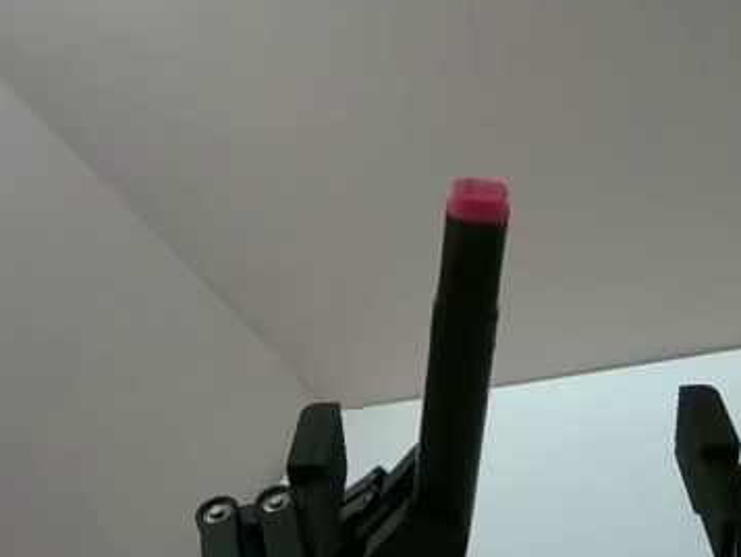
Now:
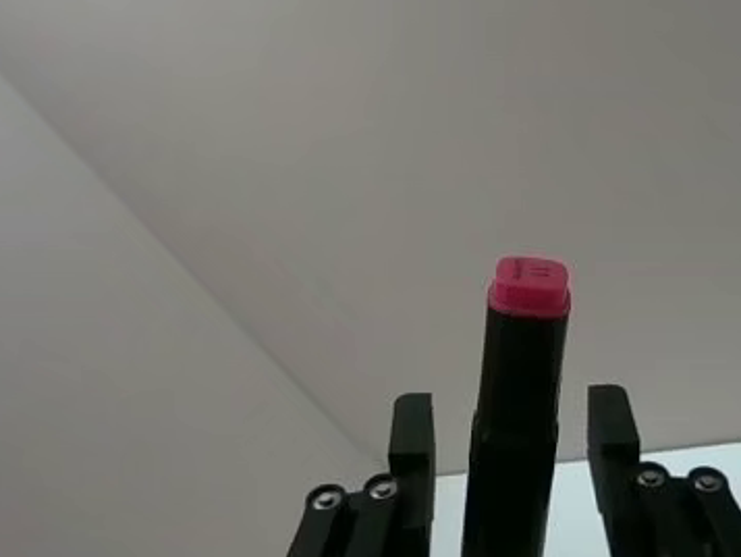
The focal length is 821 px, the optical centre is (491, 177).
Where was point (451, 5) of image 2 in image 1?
out of view
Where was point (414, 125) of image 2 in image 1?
[361, 72]
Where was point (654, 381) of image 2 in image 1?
[582, 307]
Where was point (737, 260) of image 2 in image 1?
[656, 196]
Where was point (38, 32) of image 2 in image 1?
out of view
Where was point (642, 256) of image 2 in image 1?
[572, 193]
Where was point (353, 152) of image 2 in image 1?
[302, 97]
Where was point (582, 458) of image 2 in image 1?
[516, 380]
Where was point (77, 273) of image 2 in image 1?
[24, 214]
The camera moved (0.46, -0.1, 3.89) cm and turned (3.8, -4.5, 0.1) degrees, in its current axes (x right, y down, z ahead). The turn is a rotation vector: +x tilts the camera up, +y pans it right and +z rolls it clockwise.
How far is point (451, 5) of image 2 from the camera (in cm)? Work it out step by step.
Same point in image 1: out of view, so can't triangulate
Depth by eye ≈ 40.9 cm
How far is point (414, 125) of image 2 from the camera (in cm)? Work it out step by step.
Same point in image 1: (361, 72)
Lens distortion: small
Without the rotation = (361, 72) rotated by (-3.8, 4.5, -0.1) degrees = (427, 128)
Disparity in x = 427 - 414 = 13 px
Pixels from centre = 427 - 491 = -64 px
Depth = (focal length * move right - pixels from centre * move ahead) / disparity = (821 * 0.46 - (-64) * 3.89) / 13 = (377.66 - (-248.96)) / 13 = 626.62 / 13 = 48.2 cm
